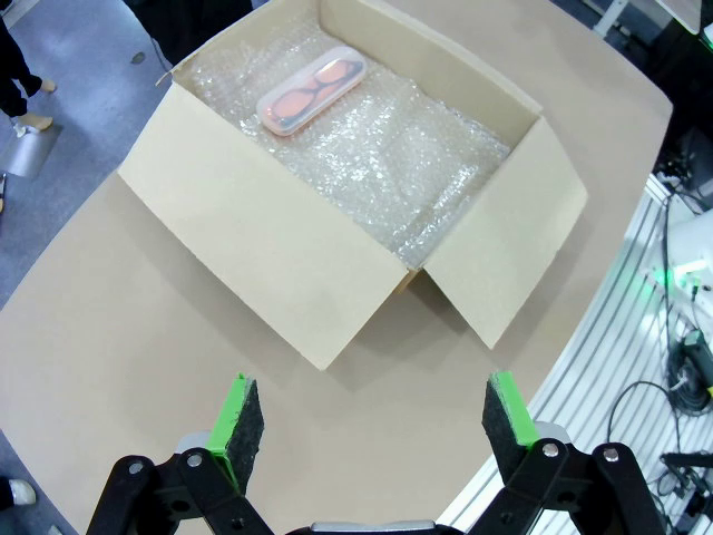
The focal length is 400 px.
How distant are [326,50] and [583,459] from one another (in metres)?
0.575

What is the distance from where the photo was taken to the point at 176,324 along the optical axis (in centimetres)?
42.8

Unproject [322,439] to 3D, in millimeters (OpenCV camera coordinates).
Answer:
(-36, 179, 409)

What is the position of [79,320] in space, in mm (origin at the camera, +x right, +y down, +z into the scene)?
(-343, 58, 417)

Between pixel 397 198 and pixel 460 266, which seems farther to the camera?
pixel 397 198

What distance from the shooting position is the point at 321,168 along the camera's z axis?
1.550 feet

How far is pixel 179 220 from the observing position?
0.401 m

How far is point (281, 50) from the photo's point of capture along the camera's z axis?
19.53 inches

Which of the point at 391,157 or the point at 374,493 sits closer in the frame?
the point at 374,493

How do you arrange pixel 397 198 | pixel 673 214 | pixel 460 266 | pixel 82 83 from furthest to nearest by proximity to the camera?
pixel 82 83 > pixel 673 214 > pixel 397 198 > pixel 460 266

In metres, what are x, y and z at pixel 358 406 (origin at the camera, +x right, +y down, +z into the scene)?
(0.002, 0.144, 0.422)

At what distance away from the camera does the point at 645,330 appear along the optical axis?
0.616 metres

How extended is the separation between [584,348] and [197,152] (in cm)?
64.0

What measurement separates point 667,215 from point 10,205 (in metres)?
2.376

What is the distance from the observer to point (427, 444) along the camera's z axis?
41.5 centimetres

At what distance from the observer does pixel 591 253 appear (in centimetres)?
48.8

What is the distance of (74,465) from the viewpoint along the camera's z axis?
369 mm

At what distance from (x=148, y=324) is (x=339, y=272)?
0.792ft

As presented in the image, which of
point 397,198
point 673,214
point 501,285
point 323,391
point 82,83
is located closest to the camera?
point 501,285

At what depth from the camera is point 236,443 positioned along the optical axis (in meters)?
0.108

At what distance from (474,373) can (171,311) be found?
0.355 metres

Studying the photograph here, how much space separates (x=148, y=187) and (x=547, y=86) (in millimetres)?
603

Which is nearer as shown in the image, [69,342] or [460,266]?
[460,266]
